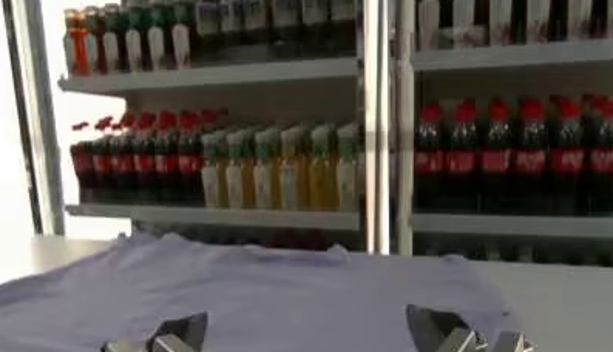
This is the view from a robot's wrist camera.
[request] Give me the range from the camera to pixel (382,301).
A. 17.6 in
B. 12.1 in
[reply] A.
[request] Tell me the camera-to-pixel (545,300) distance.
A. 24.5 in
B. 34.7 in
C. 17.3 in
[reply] C.
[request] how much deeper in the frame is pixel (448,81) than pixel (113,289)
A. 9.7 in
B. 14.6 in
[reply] B.
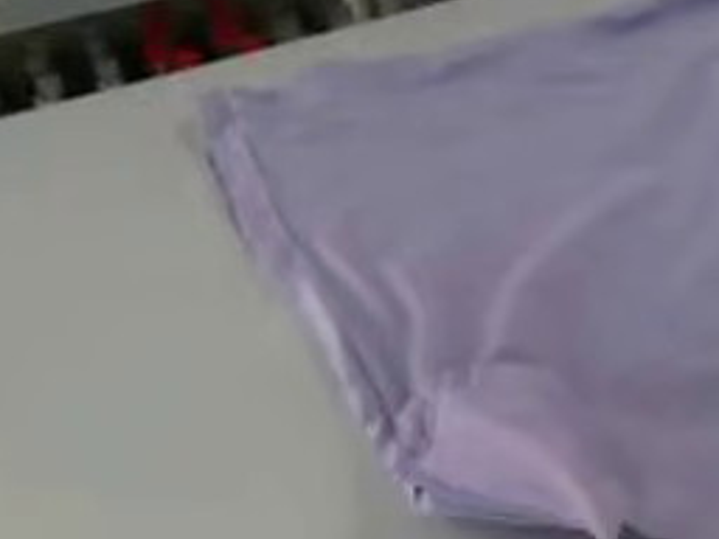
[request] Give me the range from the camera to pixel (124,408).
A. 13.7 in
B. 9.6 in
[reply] A.
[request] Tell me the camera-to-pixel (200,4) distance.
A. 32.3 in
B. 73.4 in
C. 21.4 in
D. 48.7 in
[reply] D.
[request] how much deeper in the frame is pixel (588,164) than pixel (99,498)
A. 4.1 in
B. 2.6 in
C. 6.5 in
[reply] A.
